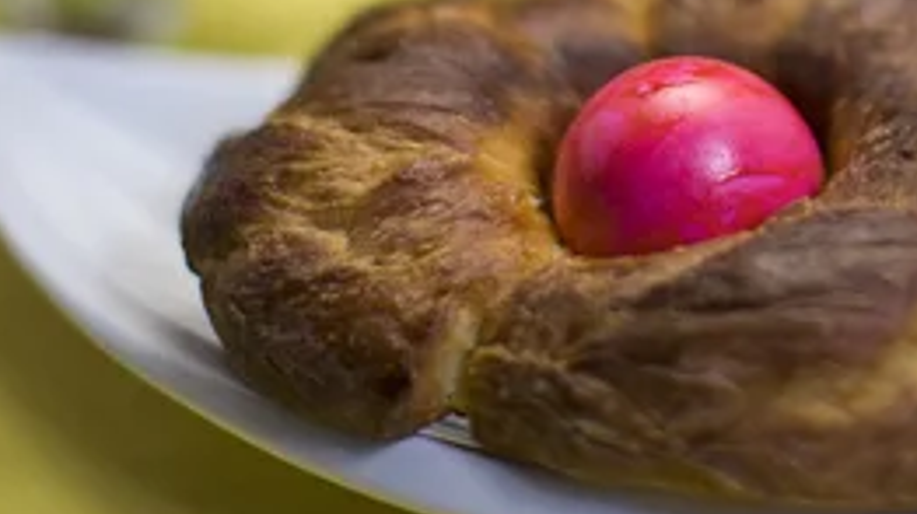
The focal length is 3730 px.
Operator: If I drew a straight line from the golden brown bread crust at pixel (764, 319) to the pink egg at pixel (680, 159), how long would it be?
Robot: About 37 millimeters.
Operator: How far does the camera sit from the golden brown bread crust at pixel (764, 319)?
Robot: About 532 millimeters.
